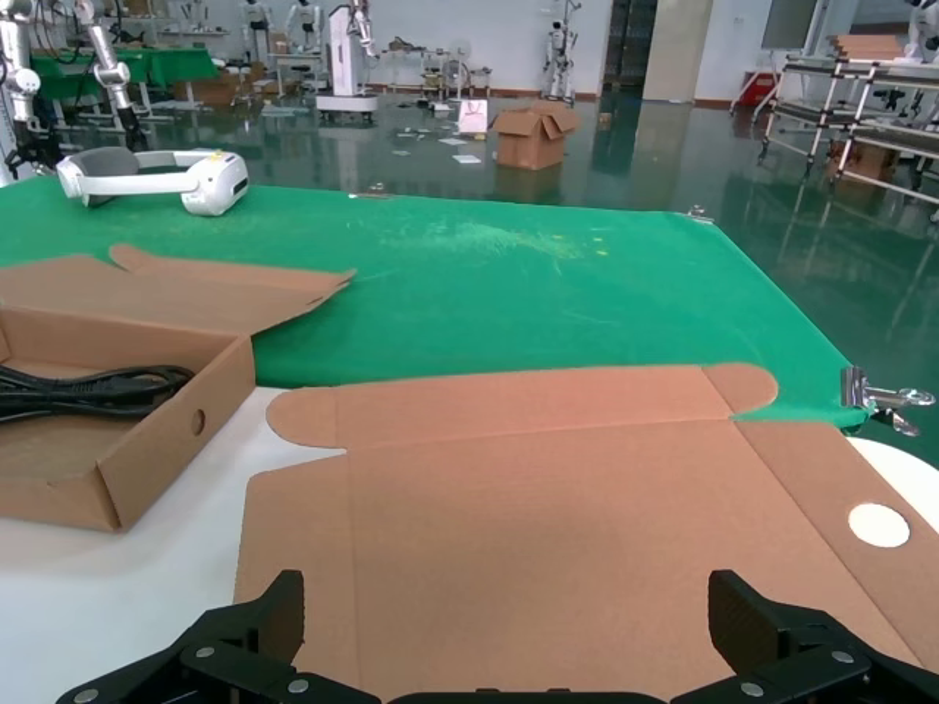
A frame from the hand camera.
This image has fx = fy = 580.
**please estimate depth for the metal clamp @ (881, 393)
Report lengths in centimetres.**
50.2 centimetres.

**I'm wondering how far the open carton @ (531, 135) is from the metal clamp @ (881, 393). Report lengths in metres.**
I'd say 3.402 metres.

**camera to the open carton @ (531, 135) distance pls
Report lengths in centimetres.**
Maybe 359.8 centimetres.

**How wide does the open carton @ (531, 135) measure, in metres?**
I'd put it at 0.493 metres.

